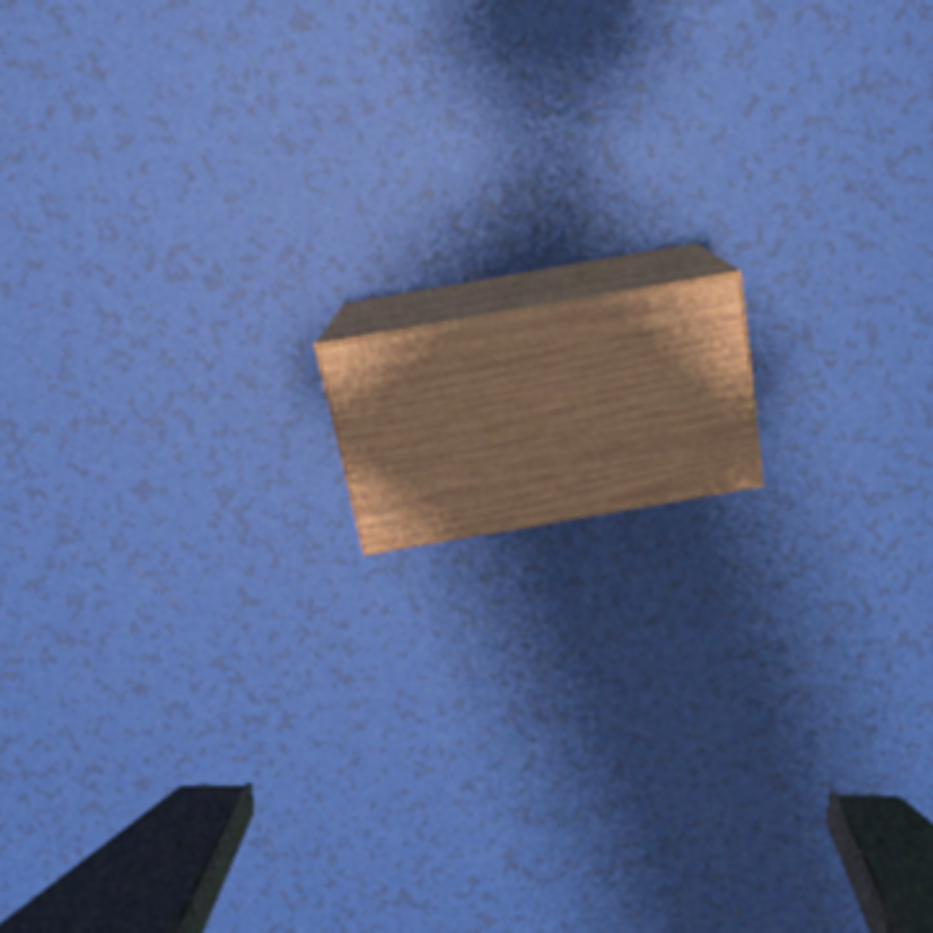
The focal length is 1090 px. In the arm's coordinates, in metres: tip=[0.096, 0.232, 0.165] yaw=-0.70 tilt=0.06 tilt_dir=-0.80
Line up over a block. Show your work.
Block: at (542, 397)
Going straight down, the gripper lands at: (512, 447)
Error right in the image ≈ 0.007 m
Error up in the image ≈ 0.012 m
Image right, in the arm's axes = (cos(yaw), sin(yaw)) = (cos(-0.70), sin(-0.70)) = (0.765, -0.644)
Image up, in the arm's axes = (-sin(yaw), cos(yaw)) = (0.644, 0.765)
Move = error right * image right + error up * image up = 0.007 * (0.765, -0.644) + 0.012 * (0.644, 0.765) = (0.013, 0.005) m
New position = tip + move = (0.096, 0.232) + (0.013, 0.005) = (0.109, 0.237) m
Distance to move = sqrt(0.013^2 + 0.005^2) = 0.014 m
Lined up already (within 0.02 m)? 0.014 < 0.02, so yes
